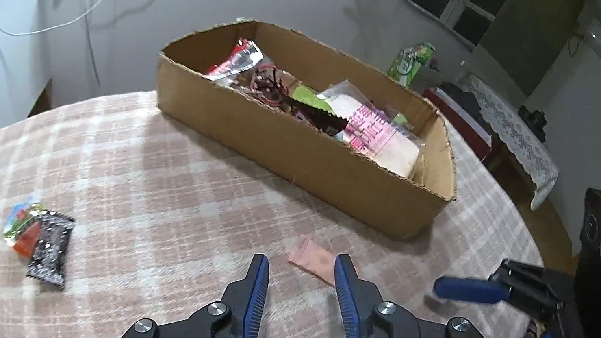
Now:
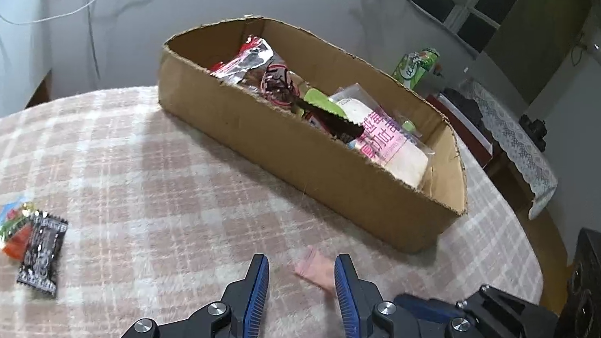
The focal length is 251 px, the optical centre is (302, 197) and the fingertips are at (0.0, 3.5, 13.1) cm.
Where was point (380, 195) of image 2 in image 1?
[370, 185]
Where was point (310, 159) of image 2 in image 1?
[300, 152]
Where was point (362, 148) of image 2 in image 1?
[351, 141]
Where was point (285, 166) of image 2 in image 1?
[277, 161]
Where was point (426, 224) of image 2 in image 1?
[417, 212]
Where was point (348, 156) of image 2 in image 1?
[336, 149]
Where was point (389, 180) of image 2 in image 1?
[375, 169]
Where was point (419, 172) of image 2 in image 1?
[409, 162]
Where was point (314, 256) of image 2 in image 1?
[307, 244]
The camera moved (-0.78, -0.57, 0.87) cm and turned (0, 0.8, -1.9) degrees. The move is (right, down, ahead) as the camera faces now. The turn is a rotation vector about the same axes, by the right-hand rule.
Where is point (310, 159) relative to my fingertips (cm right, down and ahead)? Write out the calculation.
In image 1: (300, 152)
Lens distortion: small
With the camera's turn undone = (300, 152) rotated by (0, -0.8, 1.9) degrees = (298, 152)
Parallax in x = 298 − 310 = -12 px
Pixels from centre = 298 − 302 = -4 px
Depth = (focal length × move right − pixels from centre × move ahead) / parallax = (251 × (-0.78) − (-4) × 0.87) / (-12) = (-195.78 − (-3.48)) / (-12) = -192.3 / (-12) = 16.0 cm
Right of the camera = (x − centre x) × depth / focal length = (310 − 302) × 16.0 / 251 = 0.5 cm
Down from the camera = (y − centre y) × depth / focal length = (159 − 197) × 16.0 / 251 = -2.4 cm
Offset = (right, down, depth) − fingertips = (0.5, -2.4, 16.0) − (0.0, 3.5, 13.1) = (0.5, -5.9, 2.9) cm
Between the fingers? no
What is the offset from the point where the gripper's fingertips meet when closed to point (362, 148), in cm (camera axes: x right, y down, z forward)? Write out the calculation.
In image 1: (351, 141)
Lens distortion: small
With the camera's turn undone = (351, 141) rotated by (0, -0.8, 1.9) degrees = (349, 143)
Parallax in x = 349 − 362 = -13 px
Pixels from centre = 349 − 302 = 47 px
Depth = (focal length × move right − pixels from centre × move ahead) / parallax = (251 × (-0.78) − 47 × 0.87) / (-13) = (-195.78 − 40.89) / (-13) = -236.67 / (-13) = 18.2 cm
Right of the camera ≈ 4.5 cm
Down from the camera ≈ -3.7 cm
Offset = (right, down, depth) − fingertips = (4.5, -3.7, 18.2) − (0.0, 3.5, 13.1) = (4.5, -7.2, 5.1) cm
Between the fingers? no
